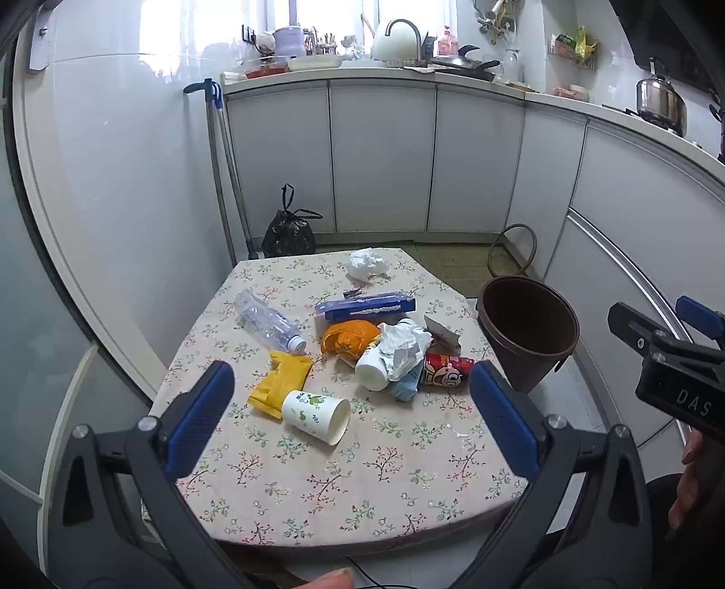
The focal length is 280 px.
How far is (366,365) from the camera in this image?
379 millimetres

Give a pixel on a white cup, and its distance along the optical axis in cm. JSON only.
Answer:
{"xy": [372, 371], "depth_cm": 37.9}

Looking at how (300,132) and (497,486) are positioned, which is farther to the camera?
(300,132)

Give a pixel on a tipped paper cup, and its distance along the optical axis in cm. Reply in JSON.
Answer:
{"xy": [316, 415], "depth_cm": 33.0}

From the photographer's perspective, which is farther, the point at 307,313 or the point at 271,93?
the point at 271,93

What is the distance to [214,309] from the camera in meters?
0.572

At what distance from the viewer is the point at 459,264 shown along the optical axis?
1.121 meters

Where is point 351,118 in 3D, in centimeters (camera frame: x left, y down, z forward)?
(-0.4, -61.5, 88.0)

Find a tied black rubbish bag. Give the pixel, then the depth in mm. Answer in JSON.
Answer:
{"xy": [290, 231], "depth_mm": 983}

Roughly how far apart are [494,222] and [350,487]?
4.012ft

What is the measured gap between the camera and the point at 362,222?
45.71 inches

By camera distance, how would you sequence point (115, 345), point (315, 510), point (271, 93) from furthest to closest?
point (271, 93)
point (115, 345)
point (315, 510)

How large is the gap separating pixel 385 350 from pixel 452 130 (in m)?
0.923

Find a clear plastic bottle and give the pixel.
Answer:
(268, 321)

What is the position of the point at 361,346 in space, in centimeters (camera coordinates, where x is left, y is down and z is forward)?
(-1.7, 9.5, 43.4)

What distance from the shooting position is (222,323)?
0.543 metres

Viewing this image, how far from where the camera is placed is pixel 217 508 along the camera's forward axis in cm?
25.7

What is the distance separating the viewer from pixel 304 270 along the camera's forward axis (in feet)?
2.214

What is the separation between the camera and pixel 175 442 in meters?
0.061

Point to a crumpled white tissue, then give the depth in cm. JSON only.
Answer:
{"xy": [368, 264], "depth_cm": 60.2}

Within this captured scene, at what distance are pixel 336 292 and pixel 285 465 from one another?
37.7 cm

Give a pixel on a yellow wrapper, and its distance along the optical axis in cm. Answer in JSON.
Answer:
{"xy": [280, 377], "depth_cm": 40.2}

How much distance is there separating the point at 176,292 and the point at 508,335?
36.12 inches
